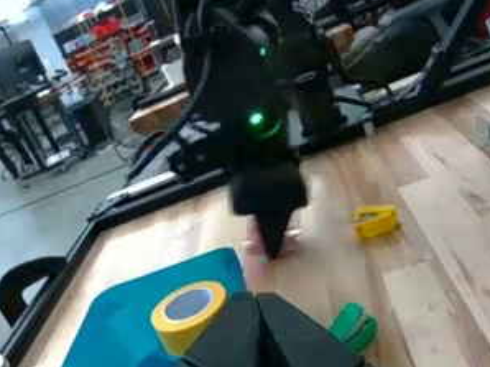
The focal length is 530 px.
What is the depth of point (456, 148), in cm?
53.6
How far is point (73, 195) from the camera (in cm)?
437.7
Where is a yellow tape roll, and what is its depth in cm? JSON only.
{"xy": [183, 313], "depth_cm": 40.5}
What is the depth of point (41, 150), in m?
5.033
